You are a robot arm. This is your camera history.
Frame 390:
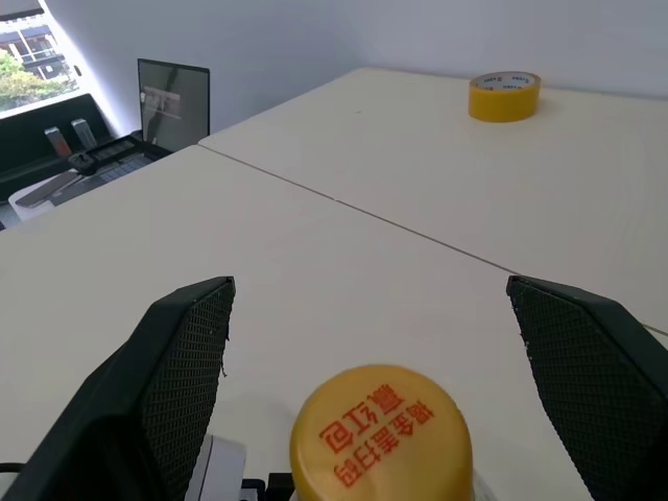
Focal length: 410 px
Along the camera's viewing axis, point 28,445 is 10.0 in out.
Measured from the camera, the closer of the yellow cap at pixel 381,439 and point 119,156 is the yellow cap at pixel 381,439.
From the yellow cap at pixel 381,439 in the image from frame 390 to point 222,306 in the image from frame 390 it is 1.8 in.
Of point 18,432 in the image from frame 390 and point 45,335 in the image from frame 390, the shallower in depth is point 18,432 in the image from frame 390.
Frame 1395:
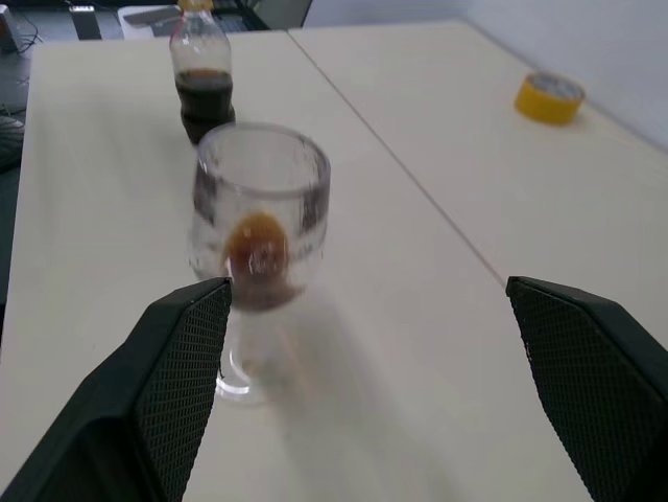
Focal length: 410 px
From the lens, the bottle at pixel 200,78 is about 15.5 in away.
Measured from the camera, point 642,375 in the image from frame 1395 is 2.4 in away.
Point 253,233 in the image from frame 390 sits 15.6 in from the camera.
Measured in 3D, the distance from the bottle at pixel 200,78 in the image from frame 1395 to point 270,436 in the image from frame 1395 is 12.7 in.
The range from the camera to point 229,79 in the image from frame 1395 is 15.9 in.
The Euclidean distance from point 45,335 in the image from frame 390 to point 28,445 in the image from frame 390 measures 3.9 in.
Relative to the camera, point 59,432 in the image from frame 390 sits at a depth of 2.2 in.
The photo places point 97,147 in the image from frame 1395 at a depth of 17.0 in.
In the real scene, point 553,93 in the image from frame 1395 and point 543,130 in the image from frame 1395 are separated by 2.0 in, point to point.
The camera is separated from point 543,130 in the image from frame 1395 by 22.1 in.
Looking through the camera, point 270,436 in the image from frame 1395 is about 10.1 in away.
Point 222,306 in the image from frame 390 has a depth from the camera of 3.8 in.
